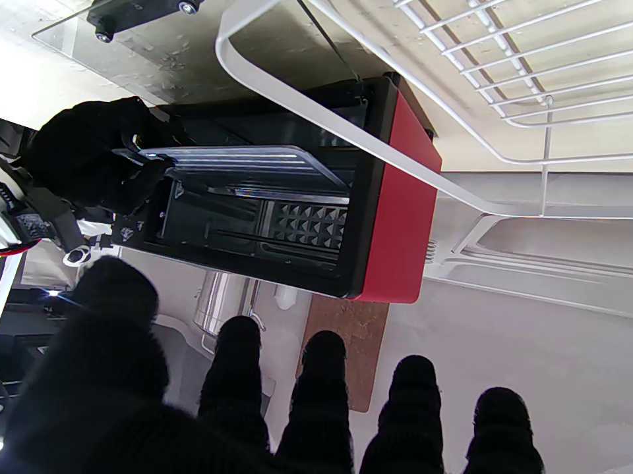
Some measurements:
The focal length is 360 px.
Q: Depth of the surface at 15,361 from the viewer?
a: 210 cm b: 140 cm c: 317 cm
A: c
Q: The surface at 9,86 further away than the surface at 309,277?
a: No b: Yes
A: b
Q: Work out how far the surface at 537,399 is from the surface at 309,277.
a: 37 cm b: 24 cm
A: a
Q: Depth of the surface at 99,77 from the viewer?
a: 19 cm b: 9 cm c: 91 cm d: 42 cm
A: d
Q: How far from the surface at 378,199 is the surface at 99,77?
a: 72 cm b: 36 cm c: 18 cm
A: b
